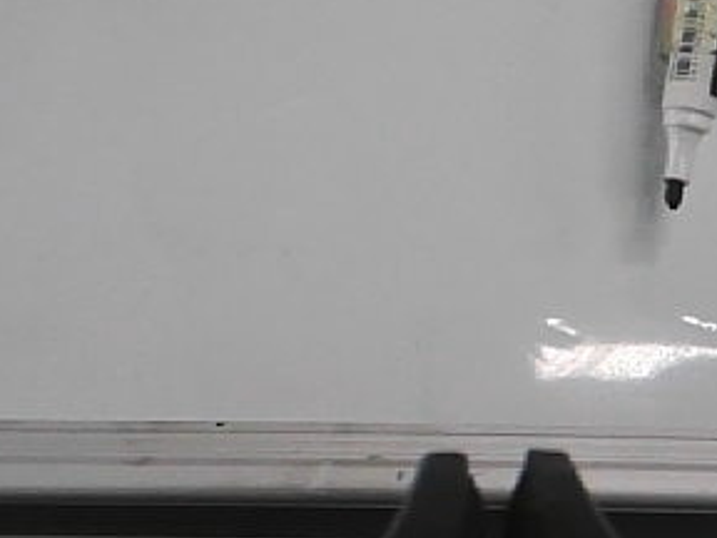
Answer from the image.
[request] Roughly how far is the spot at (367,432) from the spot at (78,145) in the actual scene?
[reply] 11.1 cm
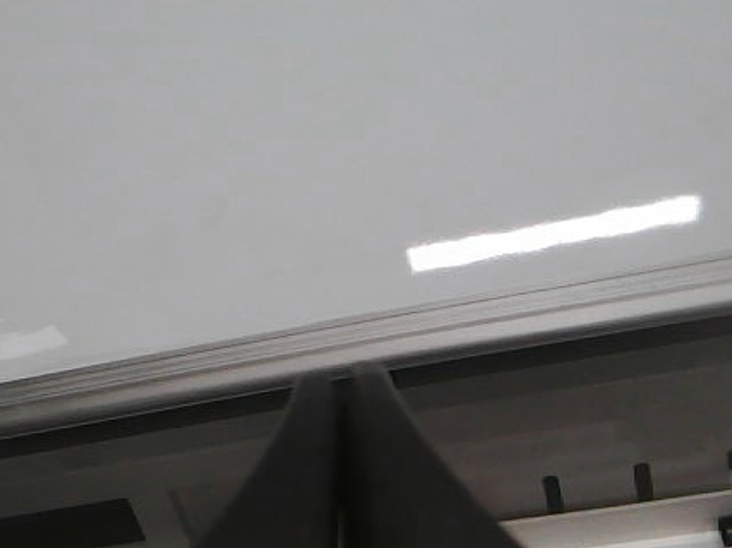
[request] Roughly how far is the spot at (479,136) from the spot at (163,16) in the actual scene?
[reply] 13.5 cm
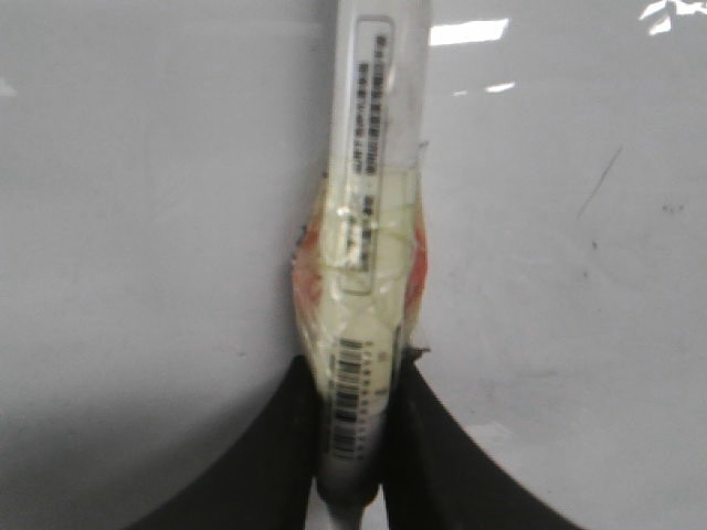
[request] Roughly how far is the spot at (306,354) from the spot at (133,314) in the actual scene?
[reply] 4.2 cm
